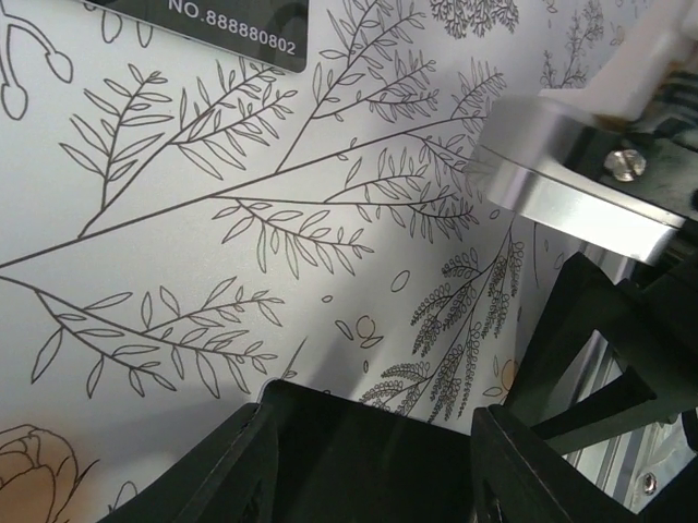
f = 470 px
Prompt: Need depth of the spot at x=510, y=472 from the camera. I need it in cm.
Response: 6.8

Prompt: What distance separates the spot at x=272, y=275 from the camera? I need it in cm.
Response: 10.2

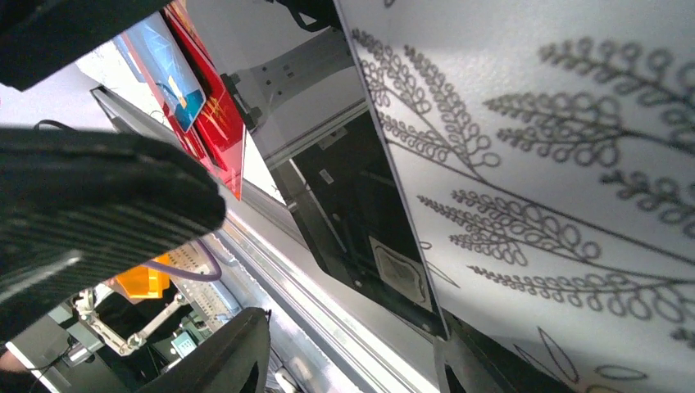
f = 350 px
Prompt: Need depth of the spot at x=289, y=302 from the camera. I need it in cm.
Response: 20.1

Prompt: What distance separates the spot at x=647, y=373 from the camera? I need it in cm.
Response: 4.2

